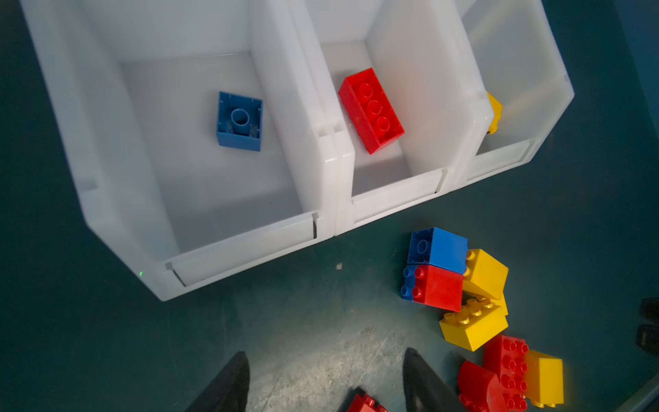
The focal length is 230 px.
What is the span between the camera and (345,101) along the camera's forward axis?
21.3 centimetres

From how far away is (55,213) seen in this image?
6.15 inches

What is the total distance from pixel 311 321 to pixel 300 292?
0.083ft

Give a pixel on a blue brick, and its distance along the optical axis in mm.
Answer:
(239, 121), 187 mm

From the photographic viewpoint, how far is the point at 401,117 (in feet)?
0.753

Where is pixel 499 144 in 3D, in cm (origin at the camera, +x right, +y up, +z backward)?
(19.9, 7.9, -26.4)

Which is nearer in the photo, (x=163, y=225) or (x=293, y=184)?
(x=163, y=225)

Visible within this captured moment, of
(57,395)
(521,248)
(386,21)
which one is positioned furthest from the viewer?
(521,248)

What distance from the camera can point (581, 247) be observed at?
0.994 ft

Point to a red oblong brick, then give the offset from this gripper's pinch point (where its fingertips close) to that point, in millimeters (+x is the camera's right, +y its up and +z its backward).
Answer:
(371, 111), offset (42, 141, -114)

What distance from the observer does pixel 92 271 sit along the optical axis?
159mm

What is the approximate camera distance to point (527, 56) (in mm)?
222

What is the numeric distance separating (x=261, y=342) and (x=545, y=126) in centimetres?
32.4

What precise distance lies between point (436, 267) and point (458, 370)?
11.3cm

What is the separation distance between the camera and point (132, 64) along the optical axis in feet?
0.582

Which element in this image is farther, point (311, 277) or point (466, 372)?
point (466, 372)

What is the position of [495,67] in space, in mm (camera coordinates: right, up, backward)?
(181, 150, -247)

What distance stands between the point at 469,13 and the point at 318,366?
36.6 centimetres

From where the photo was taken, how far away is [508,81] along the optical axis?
0.788 ft
